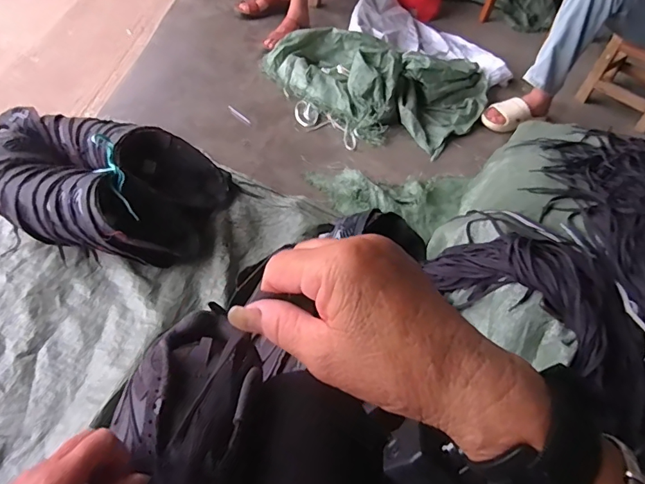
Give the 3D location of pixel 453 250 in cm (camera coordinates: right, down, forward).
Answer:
(25.0, 1.4, 87.4)

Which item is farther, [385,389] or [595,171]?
[595,171]

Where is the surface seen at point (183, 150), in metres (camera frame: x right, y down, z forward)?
(-0.311, -0.207, 1.022)

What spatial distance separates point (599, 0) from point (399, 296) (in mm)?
1557

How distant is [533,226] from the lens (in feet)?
2.745

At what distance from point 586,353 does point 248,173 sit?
0.943m

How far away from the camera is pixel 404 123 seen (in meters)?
1.507

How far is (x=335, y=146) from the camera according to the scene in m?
1.425

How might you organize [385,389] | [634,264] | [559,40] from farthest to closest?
[559,40], [634,264], [385,389]

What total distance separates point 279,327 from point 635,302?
0.729m

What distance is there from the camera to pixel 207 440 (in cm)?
39.0

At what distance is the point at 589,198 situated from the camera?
0.877m

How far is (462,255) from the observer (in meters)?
0.844

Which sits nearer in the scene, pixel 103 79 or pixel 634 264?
pixel 634 264

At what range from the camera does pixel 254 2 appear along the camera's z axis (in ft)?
6.431

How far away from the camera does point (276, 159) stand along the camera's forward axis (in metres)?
1.344

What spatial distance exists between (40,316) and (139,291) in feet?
0.617

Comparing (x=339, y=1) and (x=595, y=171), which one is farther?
(x=339, y=1)

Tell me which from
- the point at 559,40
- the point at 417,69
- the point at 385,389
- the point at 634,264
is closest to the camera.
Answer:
the point at 385,389

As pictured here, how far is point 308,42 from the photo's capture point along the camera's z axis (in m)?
1.707

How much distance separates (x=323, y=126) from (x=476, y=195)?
63.9 cm

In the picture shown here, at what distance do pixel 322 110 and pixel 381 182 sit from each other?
37.4 cm

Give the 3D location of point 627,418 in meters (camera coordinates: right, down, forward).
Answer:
(0.449, 0.259, 0.684)
